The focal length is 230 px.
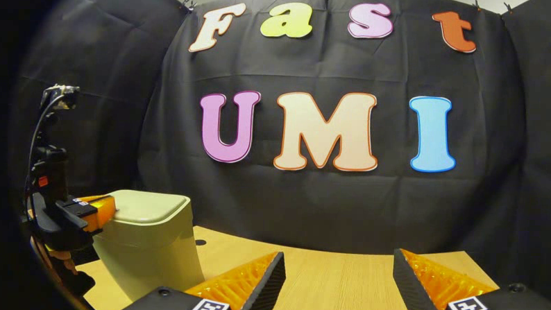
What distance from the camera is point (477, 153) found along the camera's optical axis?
1.789ft

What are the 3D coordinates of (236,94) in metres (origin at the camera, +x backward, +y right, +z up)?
(-0.878, -0.162, 0.270)

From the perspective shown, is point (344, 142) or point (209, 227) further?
point (209, 227)

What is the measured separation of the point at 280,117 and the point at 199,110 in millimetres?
390

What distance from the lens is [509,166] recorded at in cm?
49.6

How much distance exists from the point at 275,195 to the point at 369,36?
0.775 meters

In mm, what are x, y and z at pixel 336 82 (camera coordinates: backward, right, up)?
(-750, 203, 293)

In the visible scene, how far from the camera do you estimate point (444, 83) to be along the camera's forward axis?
609 mm

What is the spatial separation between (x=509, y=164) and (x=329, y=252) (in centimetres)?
77.5

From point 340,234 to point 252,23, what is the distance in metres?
1.086

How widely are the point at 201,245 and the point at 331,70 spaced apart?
86.7 centimetres

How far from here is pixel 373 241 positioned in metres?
0.677

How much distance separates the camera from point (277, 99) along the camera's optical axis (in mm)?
820

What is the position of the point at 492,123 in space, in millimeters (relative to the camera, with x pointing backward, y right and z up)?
(-528, 742, 152)

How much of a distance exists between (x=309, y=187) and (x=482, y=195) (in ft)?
2.055

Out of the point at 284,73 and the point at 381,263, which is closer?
the point at 381,263

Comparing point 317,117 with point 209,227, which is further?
point 209,227

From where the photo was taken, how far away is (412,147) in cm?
63.7

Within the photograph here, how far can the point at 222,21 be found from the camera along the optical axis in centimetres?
99.8

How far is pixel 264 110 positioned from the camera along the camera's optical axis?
836 mm

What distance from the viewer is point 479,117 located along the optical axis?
1.803 ft
